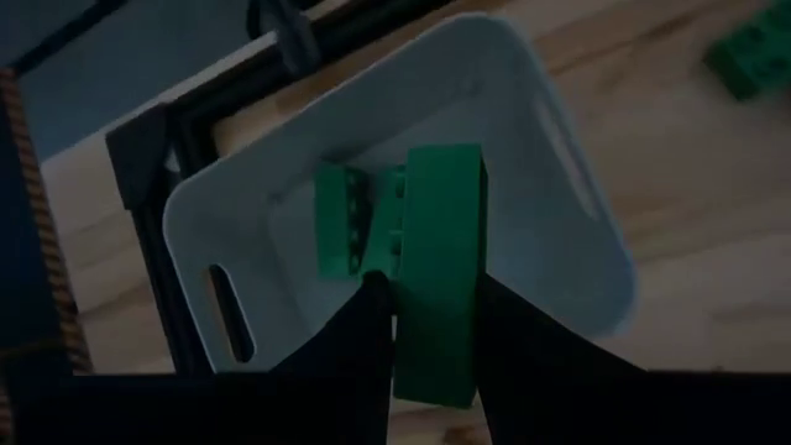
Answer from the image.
Tell me how wide the green brick at (443,246) is.
Answer:
roughly 19 millimeters
What's the span of the green brick at (443,246) along its longest direction?
Answer:
roughly 62 millimeters
